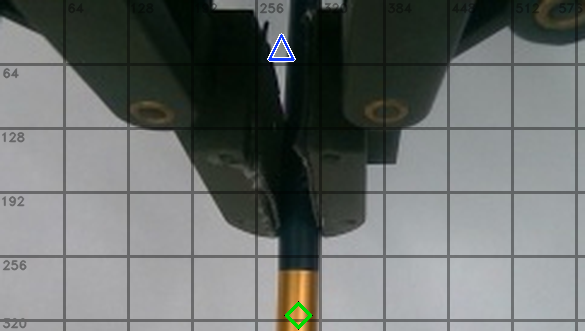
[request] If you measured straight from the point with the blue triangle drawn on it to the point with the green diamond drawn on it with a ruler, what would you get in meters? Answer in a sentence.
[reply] It's about 0.078 m.
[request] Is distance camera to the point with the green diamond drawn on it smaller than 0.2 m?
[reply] Yes
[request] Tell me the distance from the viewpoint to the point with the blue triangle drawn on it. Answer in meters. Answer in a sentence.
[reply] The camera is 0.148 m from the point with the blue triangle drawn on it.
